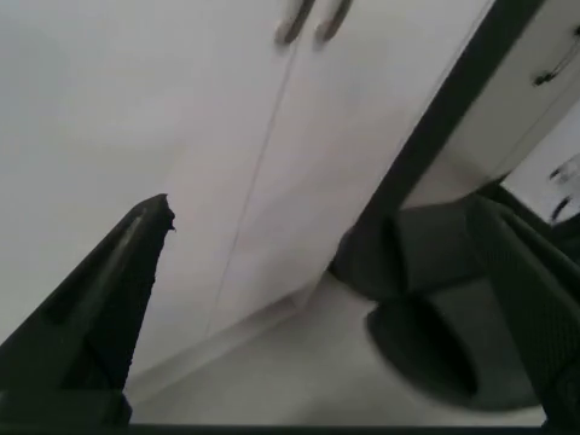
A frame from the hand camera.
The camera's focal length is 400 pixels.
The estimated depth of point (137, 58) from the camera is 16.0 cm.
Along the camera's viewing axis, point (12, 201) is 15.6 cm out.
The distance separating point (195, 218) and point (137, 58) is roughly 10.5 cm.
Checking point (172, 332) against point (421, 98), the one with less depth is point (172, 332).
For point (51, 44) versus point (195, 218), the deeper object is point (195, 218).
Straight-line distance, point (104, 108) to point (172, 332): 19.5 cm.
The estimated depth of point (104, 108) from the camera is 16.2 cm.
